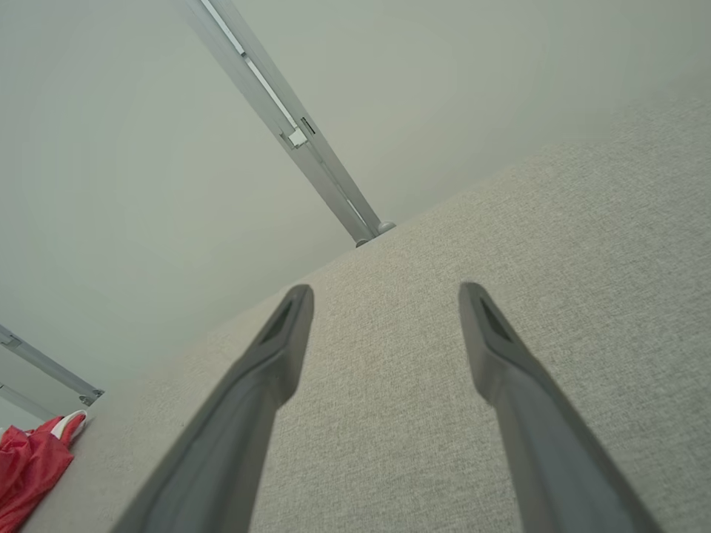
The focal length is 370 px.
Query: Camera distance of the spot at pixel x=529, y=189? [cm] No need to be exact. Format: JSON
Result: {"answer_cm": 33}
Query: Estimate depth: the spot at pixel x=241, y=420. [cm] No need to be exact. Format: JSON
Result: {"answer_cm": 7}
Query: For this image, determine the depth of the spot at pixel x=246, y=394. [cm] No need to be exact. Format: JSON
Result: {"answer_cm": 7}
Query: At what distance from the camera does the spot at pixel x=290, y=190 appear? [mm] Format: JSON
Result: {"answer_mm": 674}
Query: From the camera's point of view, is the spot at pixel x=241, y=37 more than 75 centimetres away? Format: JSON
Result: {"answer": false}
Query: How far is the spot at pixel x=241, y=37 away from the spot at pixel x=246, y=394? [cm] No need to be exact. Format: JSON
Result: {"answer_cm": 61}
